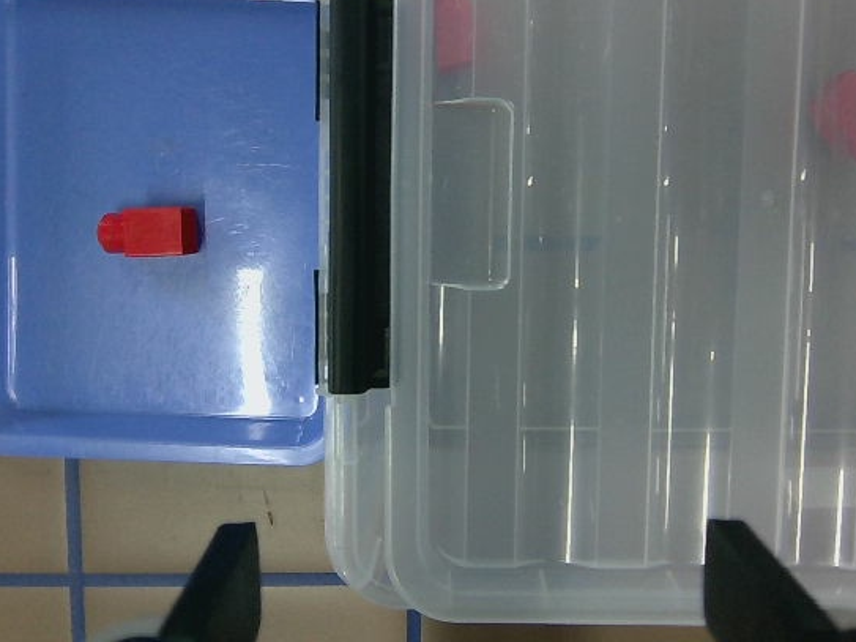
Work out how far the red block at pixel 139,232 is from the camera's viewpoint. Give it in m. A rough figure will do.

0.46 meters

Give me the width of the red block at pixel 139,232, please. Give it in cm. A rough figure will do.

3 centimeters

